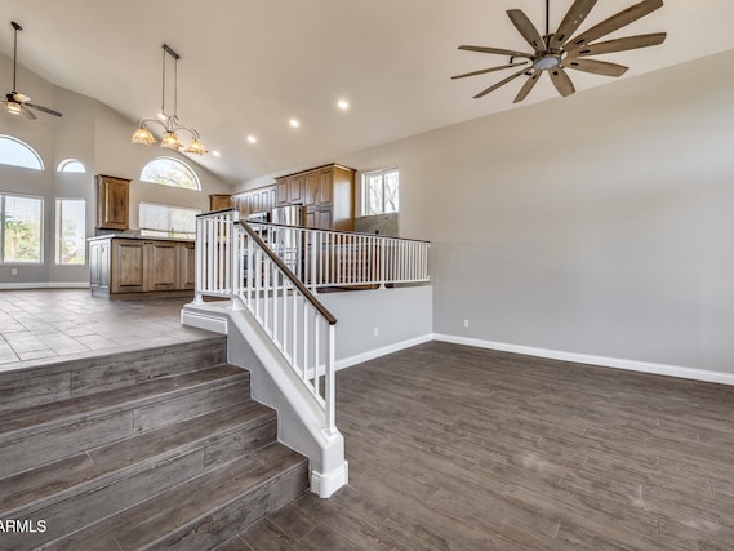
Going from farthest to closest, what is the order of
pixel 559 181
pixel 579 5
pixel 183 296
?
1. pixel 183 296
2. pixel 559 181
3. pixel 579 5

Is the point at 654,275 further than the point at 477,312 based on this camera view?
No

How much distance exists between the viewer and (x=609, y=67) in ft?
9.53

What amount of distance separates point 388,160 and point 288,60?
239 cm

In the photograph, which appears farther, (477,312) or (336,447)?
(477,312)

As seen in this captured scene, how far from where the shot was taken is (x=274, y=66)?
17.9 feet

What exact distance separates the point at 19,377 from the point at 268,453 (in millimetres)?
1372

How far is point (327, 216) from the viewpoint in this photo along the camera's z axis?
6.95 meters

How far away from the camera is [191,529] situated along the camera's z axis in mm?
1519

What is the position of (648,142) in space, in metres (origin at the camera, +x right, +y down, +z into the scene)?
(3.46, -1.63, 4.19)

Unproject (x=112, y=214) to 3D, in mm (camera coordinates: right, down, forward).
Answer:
(-6050, -1441, 8126)

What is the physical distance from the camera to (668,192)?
408 cm

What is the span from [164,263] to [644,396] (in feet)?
23.7

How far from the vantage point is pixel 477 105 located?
17.2ft

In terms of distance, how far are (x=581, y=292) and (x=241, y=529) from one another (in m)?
4.71

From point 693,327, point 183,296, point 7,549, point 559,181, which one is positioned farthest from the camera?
point 183,296

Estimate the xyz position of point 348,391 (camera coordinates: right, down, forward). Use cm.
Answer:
(-19, 121, 354)

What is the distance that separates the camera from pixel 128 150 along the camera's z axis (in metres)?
8.70

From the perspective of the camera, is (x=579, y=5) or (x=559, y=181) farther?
(x=559, y=181)

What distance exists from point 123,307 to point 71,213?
18.4ft

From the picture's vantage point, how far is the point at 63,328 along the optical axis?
3.02 m

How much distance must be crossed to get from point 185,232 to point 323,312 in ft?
30.5

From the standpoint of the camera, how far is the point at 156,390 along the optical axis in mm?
2070
